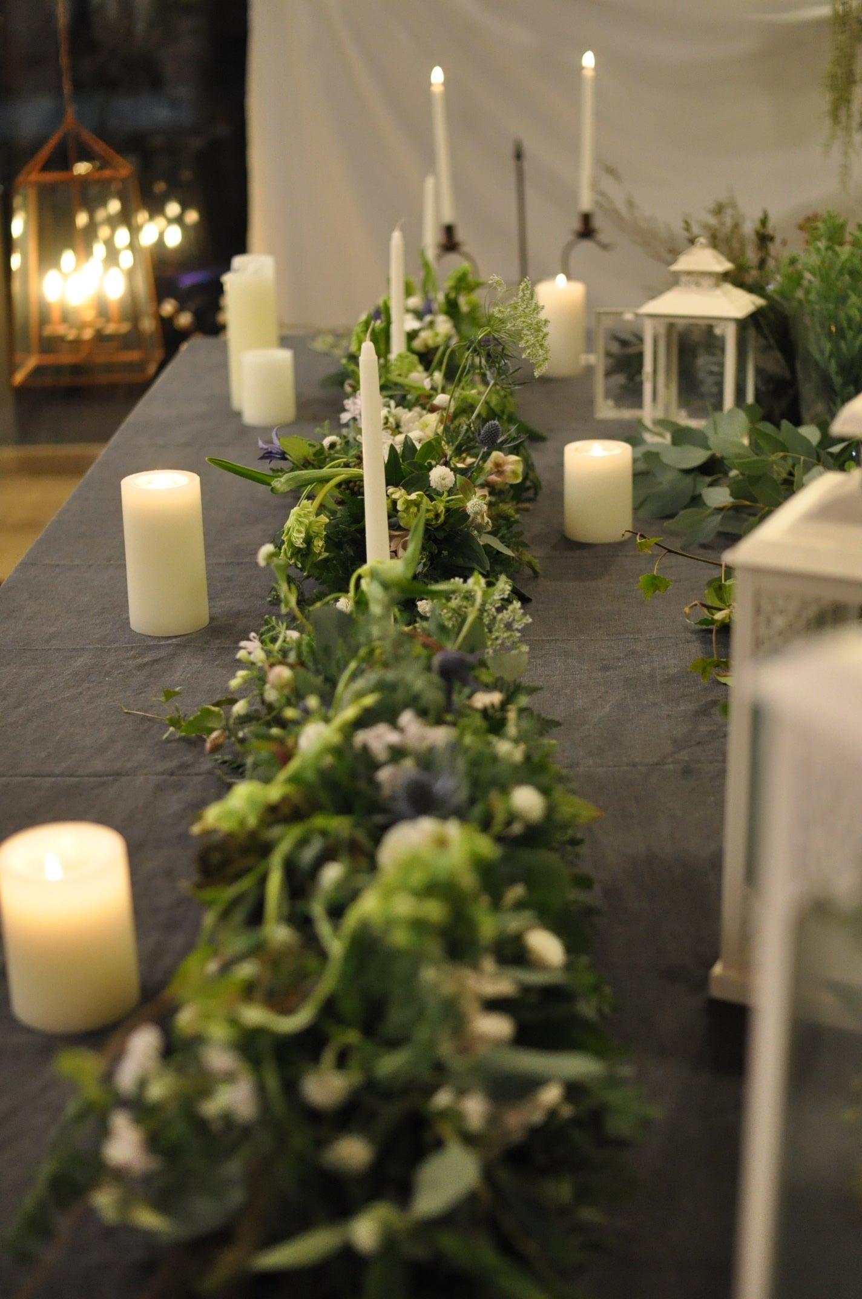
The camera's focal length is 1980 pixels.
Is the eucalyptus leaf located at 444,1179 more distant from the camera than 0.8 meters? yes
Depth reading at point 689,1063? Reply in plain English. The camera sees point 689,1063 at a depth of 1.28 meters.
Depth order question: does the white metal lantern located at 692,311 come after the small white flower located at 414,840 going away from the camera? yes
Give the 3D distance separating the small white flower located at 414,840 and the eucalyptus leaf located at 444,1179. Reply in plain English. The small white flower located at 414,840 and the eucalyptus leaf located at 444,1179 are 0.19 meters apart.
The glass lantern panel located at 618,365 — depth? Reply in plain English. Looking through the camera, the glass lantern panel located at 618,365 is about 2.37 meters away.
Estimate, in the real 3D scene, the distance from the white metal lantern located at 692,311 to the glass lantern panel located at 618,365. Reply in plain English. The real-world distance between the white metal lantern located at 692,311 and the glass lantern panel located at 618,365 is approximately 0.25 meters.
Can you tell me which is farther away, point 388,1095 or point 148,748? Reply in plain English. Of point 388,1095 and point 148,748, the camera is farther from point 148,748.
Is it more than 0.56 meters from the camera to point 31,1053? yes
